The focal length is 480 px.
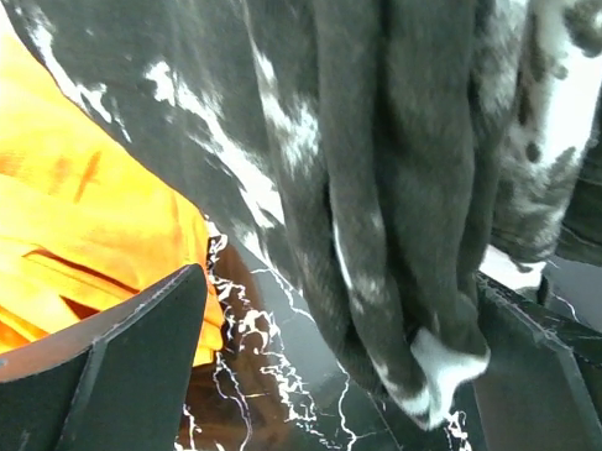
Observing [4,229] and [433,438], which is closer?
[4,229]

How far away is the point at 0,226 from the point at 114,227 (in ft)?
0.31

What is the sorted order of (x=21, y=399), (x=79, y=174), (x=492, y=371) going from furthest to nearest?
(x=79, y=174) > (x=492, y=371) > (x=21, y=399)

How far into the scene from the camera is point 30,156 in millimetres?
364

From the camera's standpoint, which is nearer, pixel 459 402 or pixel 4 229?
pixel 4 229

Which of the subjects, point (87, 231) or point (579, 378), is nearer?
point (579, 378)

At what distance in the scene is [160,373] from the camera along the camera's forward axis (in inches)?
4.48

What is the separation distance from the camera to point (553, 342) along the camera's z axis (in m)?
0.09

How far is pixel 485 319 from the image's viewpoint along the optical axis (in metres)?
0.12

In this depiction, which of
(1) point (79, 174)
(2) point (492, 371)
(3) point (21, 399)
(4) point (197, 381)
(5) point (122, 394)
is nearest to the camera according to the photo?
(3) point (21, 399)

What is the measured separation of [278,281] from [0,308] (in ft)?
0.78

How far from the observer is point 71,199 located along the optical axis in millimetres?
380

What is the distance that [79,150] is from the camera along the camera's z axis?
40.5cm

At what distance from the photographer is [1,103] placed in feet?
1.19

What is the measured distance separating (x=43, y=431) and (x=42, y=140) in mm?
359

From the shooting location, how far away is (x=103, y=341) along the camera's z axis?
0.09 meters

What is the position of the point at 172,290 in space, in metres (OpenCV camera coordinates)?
(-0.032, 0.016, 0.124)

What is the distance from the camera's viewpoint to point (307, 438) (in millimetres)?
388

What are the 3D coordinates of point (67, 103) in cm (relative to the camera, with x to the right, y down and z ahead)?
(-19.4, -10.2, 41.5)

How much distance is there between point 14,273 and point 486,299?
28.5cm

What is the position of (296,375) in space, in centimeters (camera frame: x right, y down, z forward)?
(-0.4, 13.0, 42.3)

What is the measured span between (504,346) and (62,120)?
39.4 centimetres

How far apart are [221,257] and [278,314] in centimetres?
10.6
